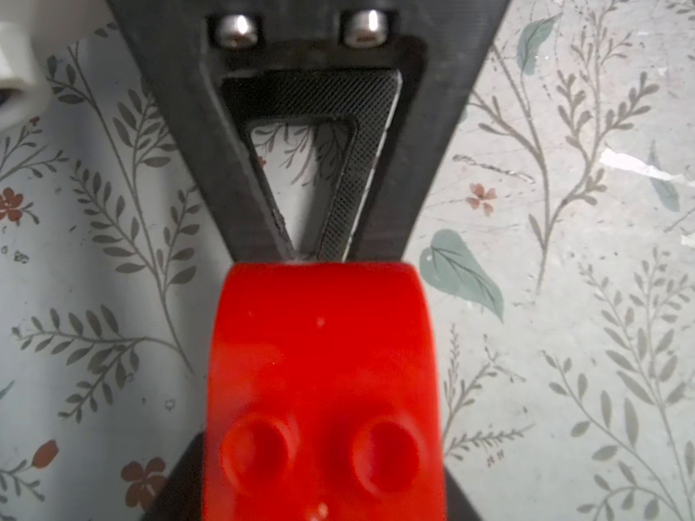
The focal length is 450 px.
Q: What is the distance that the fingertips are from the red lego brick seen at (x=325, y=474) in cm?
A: 3.8
